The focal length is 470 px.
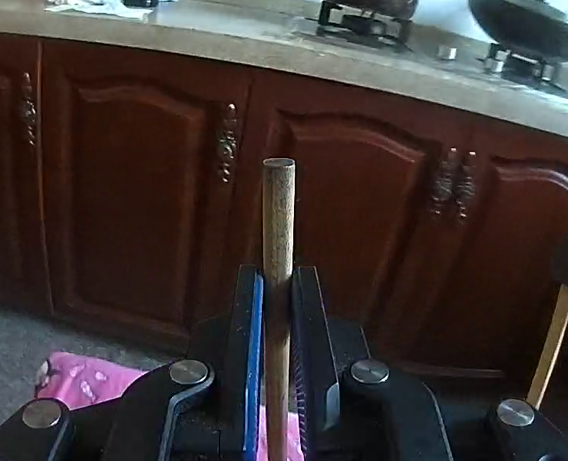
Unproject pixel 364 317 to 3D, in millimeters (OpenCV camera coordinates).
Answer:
(173, 190, 1000)

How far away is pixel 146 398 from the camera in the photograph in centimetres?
7.7

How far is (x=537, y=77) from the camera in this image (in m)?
0.953

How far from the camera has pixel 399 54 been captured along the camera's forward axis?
0.809 m

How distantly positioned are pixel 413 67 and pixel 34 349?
1.052 meters

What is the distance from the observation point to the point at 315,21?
101.9cm

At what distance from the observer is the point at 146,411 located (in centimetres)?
7.4

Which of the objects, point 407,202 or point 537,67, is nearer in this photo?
point 407,202

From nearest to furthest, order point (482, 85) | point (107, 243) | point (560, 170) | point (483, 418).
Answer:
point (483, 418)
point (482, 85)
point (560, 170)
point (107, 243)

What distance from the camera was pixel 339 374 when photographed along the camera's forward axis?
90 millimetres

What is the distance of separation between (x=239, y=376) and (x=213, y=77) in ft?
2.402

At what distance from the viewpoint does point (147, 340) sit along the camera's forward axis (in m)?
1.079

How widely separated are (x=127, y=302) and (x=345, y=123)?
625 millimetres

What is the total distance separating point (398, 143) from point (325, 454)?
77.2 cm

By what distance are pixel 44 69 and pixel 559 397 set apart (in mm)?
1506

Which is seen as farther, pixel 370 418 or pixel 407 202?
pixel 407 202

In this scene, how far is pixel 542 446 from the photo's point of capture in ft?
0.211

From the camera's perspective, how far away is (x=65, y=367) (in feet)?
1.316

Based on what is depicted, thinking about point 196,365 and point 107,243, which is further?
point 107,243

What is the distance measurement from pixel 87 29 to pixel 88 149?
23.2 cm

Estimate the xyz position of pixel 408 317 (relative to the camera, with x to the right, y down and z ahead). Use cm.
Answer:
(26.9, 19.4, 99.4)

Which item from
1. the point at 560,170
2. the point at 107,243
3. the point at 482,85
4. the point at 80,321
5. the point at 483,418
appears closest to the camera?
the point at 483,418

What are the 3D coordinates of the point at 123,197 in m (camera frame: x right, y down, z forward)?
(-0.312, -0.060, 0.888)
